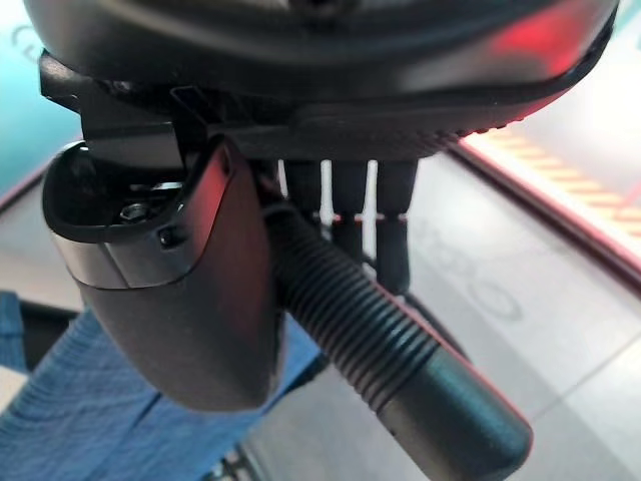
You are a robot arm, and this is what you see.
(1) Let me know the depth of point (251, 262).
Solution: roughly 3 in
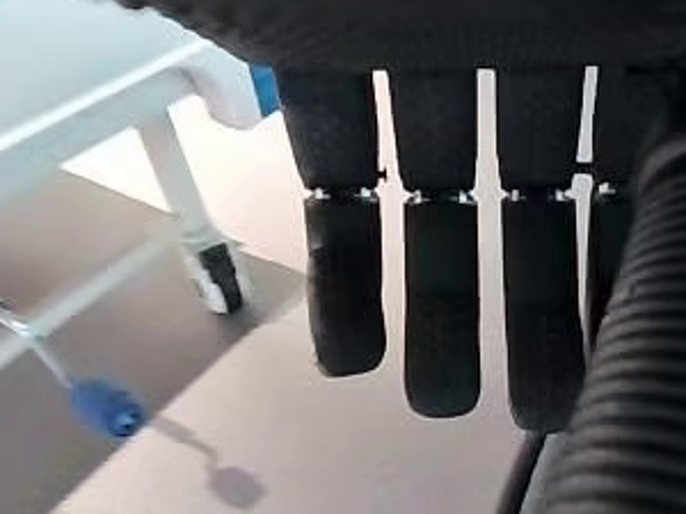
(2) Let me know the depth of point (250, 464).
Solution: roughly 33 in
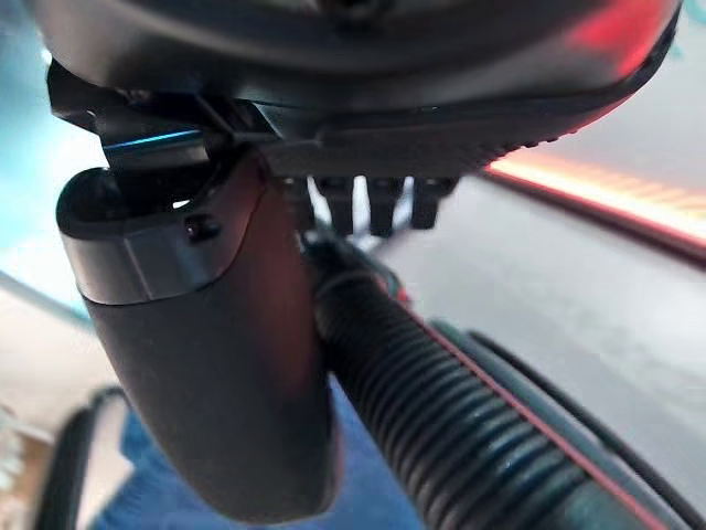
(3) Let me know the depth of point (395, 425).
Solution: roughly 3 in
